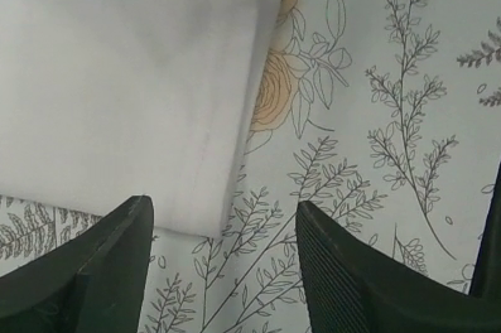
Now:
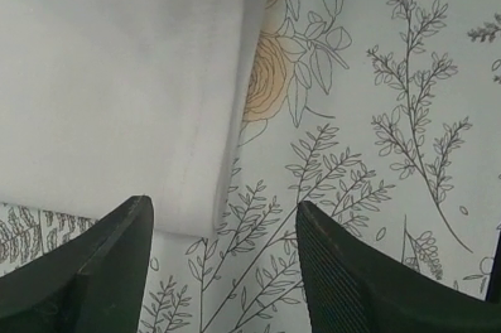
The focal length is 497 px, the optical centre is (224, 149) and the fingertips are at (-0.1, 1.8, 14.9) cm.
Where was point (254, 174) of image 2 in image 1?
[258, 181]
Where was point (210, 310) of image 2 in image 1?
[212, 307]
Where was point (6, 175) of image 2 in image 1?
[25, 173]
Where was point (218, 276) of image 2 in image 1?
[222, 275]
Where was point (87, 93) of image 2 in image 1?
[106, 98]
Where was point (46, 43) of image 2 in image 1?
[70, 50]
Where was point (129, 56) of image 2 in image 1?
[148, 65]
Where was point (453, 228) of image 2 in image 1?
[439, 237]
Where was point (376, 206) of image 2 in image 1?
[370, 214]
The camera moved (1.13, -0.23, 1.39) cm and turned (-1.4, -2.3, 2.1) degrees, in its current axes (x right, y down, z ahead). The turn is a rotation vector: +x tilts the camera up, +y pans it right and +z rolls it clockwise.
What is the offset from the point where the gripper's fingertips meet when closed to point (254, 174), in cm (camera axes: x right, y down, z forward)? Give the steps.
Match in image 1: (258, 181)
Lens distortion: small
Corrected for the turn = (258, 181) rotated by (1.4, 2.3, -2.1) degrees = (279, 167)
Disparity in x = 279 - 254 = 25 px
Pixels from centre = 279 - 224 = 55 px
Depth = (focal length · move right - pixels from centre · move ahead) / disparity = (497 · 1.13 - 55 · 1.39) / 25 = (561.61 - 76.45) / 25 = 485.16 / 25 = 19.4 cm
Right of the camera = (x - centre x) · depth / focal length = (254 - 224) · 19.4 / 497 = 1.2 cm
Down from the camera = (y - centre y) · depth / focal length = (174 - 149) · 19.4 / 497 = 1.0 cm
Offset = (right, down, depth) - fingertips = (1.2, 1.0, 19.4) - (-0.1, 1.8, 14.9) = (1.3, -0.8, 4.5) cm
Between the fingers? no
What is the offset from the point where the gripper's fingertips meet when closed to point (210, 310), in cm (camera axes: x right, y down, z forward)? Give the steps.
Match in image 1: (212, 307)
Lens distortion: small
Corrected for the turn = (212, 307) rotated by (1.4, 2.3, -2.1) degrees = (237, 294)
Disparity in x = 237 - 210 = 27 px
Pixels from centre = 237 - 224 = 13 px
Depth = (focal length · move right - pixels from centre · move ahead) / disparity = (497 · 1.13 - 13 · 1.39) / 27 = (561.61 - 18.07) / 27 = 543.54 / 27 = 20.1 cm
Right of the camera = (x - centre x) · depth / focal length = (210 - 224) · 20.1 / 497 = -0.6 cm
Down from the camera = (y - centre y) · depth / focal length = (310 - 149) · 20.1 / 497 = 6.5 cm
Offset = (right, down, depth) - fingertips = (-0.6, 6.5, 20.1) - (-0.1, 1.8, 14.9) = (-0.5, 4.7, 5.2) cm
Between the fingers? no
